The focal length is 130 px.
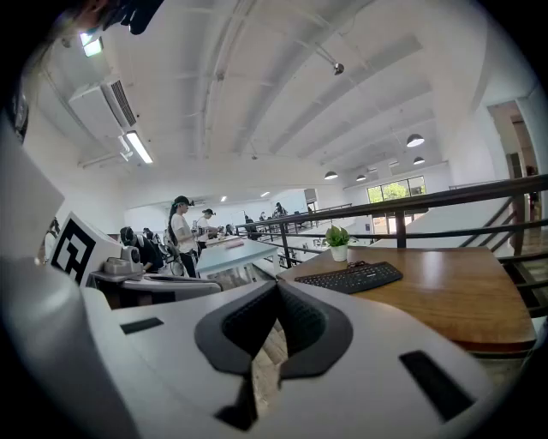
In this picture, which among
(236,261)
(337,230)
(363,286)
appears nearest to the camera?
(363,286)

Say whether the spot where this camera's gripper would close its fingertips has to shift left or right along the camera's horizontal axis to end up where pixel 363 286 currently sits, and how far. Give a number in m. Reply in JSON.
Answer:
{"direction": "right", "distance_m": 0.326}

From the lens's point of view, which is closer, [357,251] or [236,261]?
[357,251]

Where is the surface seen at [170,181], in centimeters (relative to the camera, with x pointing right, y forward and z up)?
(-323.2, 330.0, 113.9)

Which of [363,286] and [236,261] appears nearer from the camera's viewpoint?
[363,286]

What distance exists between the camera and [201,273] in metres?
0.977

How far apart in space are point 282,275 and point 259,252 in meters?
0.604

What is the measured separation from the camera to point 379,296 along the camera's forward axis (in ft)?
1.039

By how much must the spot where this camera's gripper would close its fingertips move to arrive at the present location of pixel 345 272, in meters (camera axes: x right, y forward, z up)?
(0.318, 0.404, -0.187)

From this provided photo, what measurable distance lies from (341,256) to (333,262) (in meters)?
0.057

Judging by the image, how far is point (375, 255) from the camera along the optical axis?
623 millimetres

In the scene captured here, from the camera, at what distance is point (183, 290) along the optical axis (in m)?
0.097

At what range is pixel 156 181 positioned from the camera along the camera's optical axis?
3.082 metres

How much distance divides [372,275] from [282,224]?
4.685ft

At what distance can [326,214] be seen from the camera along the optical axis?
44.24 inches

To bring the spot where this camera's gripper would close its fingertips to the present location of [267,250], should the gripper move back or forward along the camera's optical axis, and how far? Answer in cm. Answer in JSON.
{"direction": "forward", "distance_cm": 117.6}

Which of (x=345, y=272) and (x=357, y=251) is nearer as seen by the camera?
(x=345, y=272)

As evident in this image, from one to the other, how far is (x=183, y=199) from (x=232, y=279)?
1.779 meters

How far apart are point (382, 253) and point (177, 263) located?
2.155 meters

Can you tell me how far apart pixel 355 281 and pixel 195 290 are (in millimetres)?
534

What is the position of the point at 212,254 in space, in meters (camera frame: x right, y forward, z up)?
(-0.769, 1.476, -0.443)

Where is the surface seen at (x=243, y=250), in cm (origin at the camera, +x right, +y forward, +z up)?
(-36.1, 143.1, -37.1)

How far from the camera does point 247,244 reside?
1.724 m

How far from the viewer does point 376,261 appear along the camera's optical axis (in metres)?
0.552

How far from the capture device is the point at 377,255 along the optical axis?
0.614 metres

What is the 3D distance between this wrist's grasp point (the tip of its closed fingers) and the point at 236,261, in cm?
113.2

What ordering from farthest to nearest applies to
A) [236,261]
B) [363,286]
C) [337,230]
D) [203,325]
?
[236,261] → [337,230] → [363,286] → [203,325]
